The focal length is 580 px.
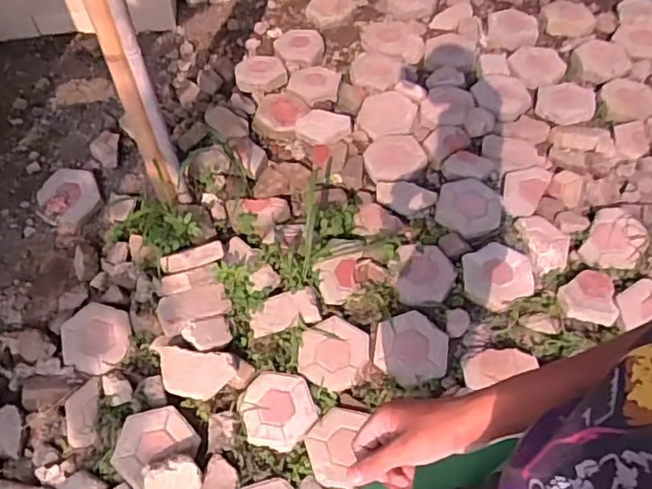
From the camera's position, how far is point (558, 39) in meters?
2.443

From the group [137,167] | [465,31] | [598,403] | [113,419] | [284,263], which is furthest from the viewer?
[465,31]

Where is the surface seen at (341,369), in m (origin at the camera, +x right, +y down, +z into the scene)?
(0.043, 0.348, 1.614)

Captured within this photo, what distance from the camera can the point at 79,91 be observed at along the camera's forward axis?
217.1 centimetres

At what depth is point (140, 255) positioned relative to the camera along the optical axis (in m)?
1.739

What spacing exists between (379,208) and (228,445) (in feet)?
2.853

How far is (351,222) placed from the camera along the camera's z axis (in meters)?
1.809

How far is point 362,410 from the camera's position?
1.571m

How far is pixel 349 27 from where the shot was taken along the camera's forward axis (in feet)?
8.380

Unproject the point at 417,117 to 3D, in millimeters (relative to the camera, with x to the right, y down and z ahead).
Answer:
(330, -466, 2146)

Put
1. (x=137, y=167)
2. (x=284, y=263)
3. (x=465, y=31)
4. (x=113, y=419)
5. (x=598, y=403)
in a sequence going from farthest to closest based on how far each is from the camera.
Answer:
(x=465, y=31)
(x=137, y=167)
(x=284, y=263)
(x=113, y=419)
(x=598, y=403)

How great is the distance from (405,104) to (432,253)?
2.155 feet

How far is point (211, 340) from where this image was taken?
163.2 cm

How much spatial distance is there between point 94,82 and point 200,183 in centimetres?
72.2

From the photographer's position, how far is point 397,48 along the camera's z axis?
2.410m

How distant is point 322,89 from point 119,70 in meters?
0.928

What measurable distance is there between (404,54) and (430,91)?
0.260 metres

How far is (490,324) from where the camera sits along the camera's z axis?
1.693m

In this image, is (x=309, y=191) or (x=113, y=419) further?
(x=309, y=191)

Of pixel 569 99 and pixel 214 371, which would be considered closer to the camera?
pixel 214 371

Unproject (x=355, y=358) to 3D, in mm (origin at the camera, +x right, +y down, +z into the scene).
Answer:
(81, 320, 1629)

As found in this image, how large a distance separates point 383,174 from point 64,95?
4.095 ft

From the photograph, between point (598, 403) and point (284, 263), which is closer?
point (598, 403)
